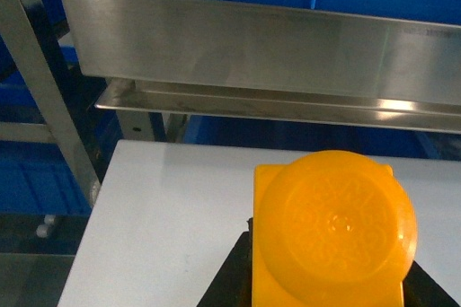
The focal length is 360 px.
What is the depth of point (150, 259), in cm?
31.6
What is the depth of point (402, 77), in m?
0.293
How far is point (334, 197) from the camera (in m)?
0.067
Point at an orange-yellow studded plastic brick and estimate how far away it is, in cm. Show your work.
Pixel: (336, 228)
Endpoints: (253, 260), (410, 264)
Size in the image = √((410 - 253)² + (264 - 260)²) = 157 px
Physical size ≈ 3.0 cm
Distance from the camera = focal length × physical size / size in the image = 360 × 3.0 / 157 = 6.9 cm
